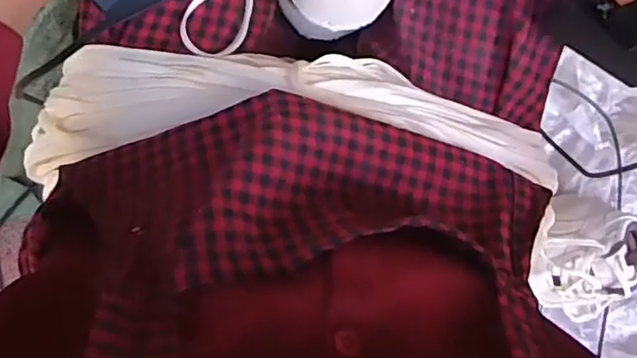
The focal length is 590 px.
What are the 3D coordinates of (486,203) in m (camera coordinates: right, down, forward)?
(0.097, 0.014, 0.342)

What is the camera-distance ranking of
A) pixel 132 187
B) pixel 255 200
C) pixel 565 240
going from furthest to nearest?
pixel 565 240 > pixel 132 187 > pixel 255 200

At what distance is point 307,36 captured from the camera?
465 millimetres

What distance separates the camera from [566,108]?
79.9cm

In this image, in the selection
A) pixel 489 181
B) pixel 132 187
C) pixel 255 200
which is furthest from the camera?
pixel 489 181

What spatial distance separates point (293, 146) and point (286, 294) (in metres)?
0.09

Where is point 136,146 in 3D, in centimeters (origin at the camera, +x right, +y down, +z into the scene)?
(-10.4, -1.9, 33.8)

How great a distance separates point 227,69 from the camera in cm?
36.7

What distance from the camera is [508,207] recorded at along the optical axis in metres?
0.34

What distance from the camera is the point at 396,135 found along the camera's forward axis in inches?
13.35

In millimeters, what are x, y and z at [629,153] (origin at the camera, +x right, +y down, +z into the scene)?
(434, -36, 821)

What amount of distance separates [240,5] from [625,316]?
0.72m

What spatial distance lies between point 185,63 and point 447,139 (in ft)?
0.56

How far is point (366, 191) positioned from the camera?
33.0 centimetres

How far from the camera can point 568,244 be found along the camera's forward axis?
744 mm

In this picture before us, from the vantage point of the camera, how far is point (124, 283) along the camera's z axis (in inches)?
9.50

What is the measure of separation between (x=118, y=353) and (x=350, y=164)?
16.1 cm

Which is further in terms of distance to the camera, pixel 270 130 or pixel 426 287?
pixel 270 130

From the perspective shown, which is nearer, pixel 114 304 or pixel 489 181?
pixel 114 304

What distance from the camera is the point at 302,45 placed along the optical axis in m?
0.46

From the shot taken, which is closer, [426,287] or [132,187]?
[426,287]

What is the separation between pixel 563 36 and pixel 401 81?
0.335ft

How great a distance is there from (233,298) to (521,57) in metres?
0.24
